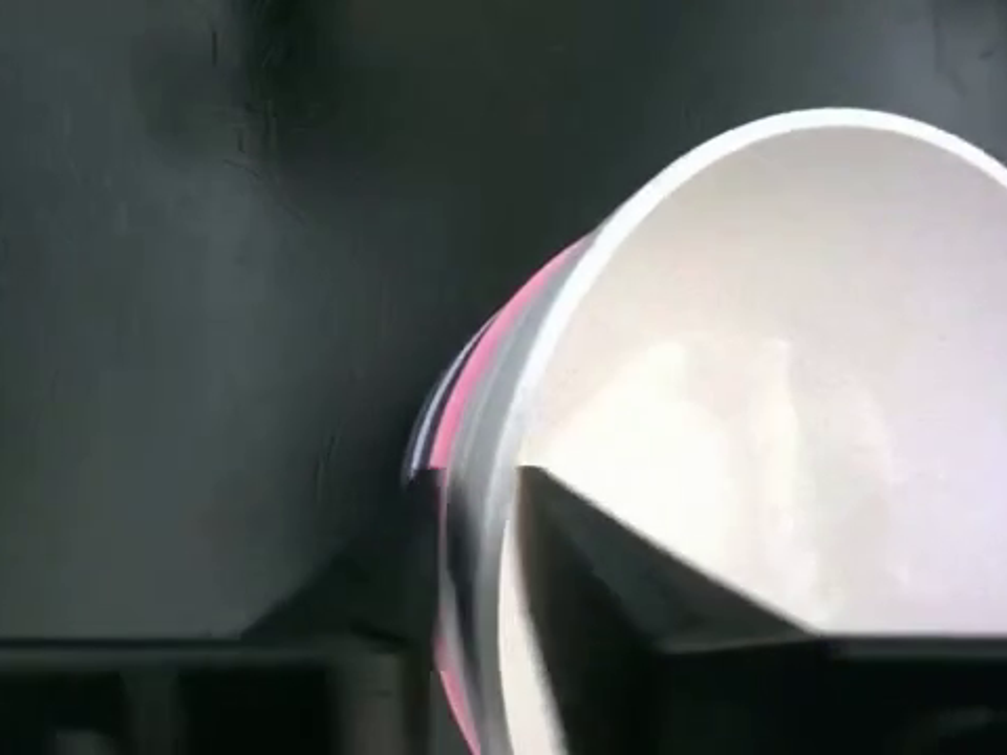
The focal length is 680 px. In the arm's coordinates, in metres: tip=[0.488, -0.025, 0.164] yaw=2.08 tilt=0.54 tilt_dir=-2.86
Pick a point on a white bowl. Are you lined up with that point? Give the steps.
White bowl: at (791, 357)
Going straight down, the gripper lands at: (481, 502)
Gap right in the picture ≈ 0.088 m
Gap up in the picture ≈ 0.035 m
Picture right, in the arm's axes = (cos(yaw), sin(yaw)) = (cos(2.08), sin(2.08)) = (-0.487, 0.873)
Picture up, in the arm's axes = (-sin(yaw), cos(yaw)) = (-0.873, -0.487)
Move = gap right × picture right + gap up × picture up = 0.088 × (-0.487, 0.873) + 0.035 × (-0.873, -0.487) = (-0.073, 0.060) m
Goal = tip + move = (0.488, -0.025) + (-0.073, 0.060) = (0.415, 0.035) m
Distance to move = √((-0.073)² + 0.060²) = 0.094 m
Lined up (within 0.02 m)? 0.094 ≥ 0.02, so no
